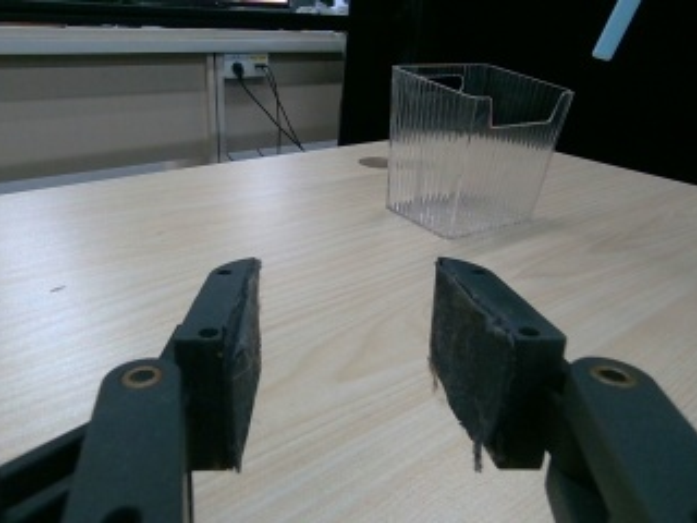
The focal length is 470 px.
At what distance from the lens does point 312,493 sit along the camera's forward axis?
0.160 metres

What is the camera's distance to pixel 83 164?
1385 mm

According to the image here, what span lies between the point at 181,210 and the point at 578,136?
3.091 feet

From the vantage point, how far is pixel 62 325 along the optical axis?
228 millimetres

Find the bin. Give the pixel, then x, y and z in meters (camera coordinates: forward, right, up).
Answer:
[475,149], at (0.328, 0.086, 0.076)

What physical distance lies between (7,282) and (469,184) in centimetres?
30.4

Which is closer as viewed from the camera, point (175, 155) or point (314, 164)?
point (314, 164)

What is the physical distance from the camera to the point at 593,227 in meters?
0.405

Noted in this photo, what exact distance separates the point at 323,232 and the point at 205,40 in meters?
1.314

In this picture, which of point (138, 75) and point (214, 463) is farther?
point (138, 75)

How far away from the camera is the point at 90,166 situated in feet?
4.591

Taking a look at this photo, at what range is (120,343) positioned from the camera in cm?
22.0

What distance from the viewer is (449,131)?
1.084ft

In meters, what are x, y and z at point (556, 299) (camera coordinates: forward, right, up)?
(0.295, 0.124, -0.023)

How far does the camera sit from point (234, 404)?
0.075 m

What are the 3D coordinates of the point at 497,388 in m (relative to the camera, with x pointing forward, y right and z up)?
(0.075, 0.023, -0.020)

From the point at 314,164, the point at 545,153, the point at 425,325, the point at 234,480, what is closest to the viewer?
the point at 234,480

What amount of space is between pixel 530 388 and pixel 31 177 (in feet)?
5.220
